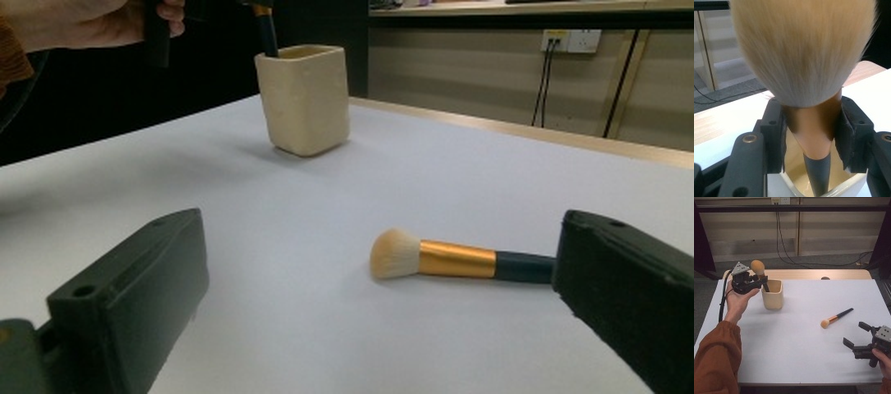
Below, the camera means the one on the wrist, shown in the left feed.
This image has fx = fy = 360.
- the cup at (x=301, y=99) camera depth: 36.8 cm
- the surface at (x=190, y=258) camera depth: 7.9 cm
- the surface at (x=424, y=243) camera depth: 22.4 cm
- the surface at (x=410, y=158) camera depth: 38.4 cm
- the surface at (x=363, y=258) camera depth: 24.7 cm
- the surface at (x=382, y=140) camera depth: 43.4 cm
